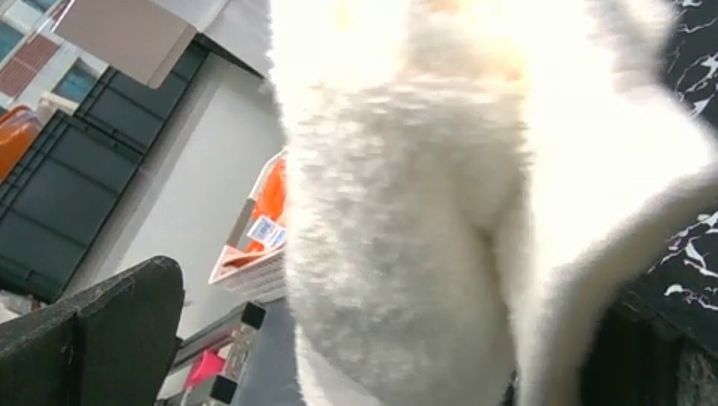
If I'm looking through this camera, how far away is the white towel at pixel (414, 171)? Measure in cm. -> roughly 8.2 cm
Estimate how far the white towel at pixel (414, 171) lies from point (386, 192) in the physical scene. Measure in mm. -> roughly 5 mm
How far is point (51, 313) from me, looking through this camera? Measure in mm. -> roughly 106 mm
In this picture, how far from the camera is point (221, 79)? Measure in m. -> roughly 2.760 m
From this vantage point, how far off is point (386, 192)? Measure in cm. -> roughly 8.5 cm
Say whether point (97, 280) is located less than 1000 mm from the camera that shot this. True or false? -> false
